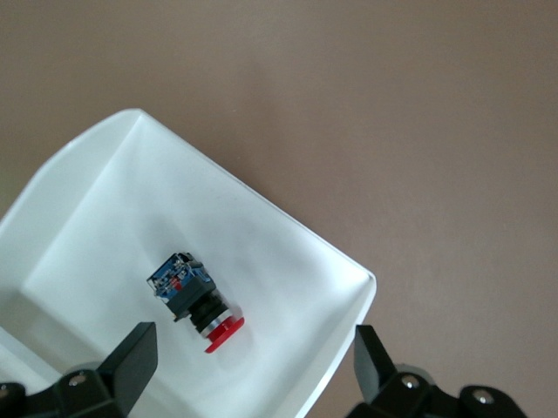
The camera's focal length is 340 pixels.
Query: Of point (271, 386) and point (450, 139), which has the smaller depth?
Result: Point (271, 386)
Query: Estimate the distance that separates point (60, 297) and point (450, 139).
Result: 453 mm
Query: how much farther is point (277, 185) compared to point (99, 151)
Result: 140 mm
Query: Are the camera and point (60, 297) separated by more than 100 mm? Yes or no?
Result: Yes
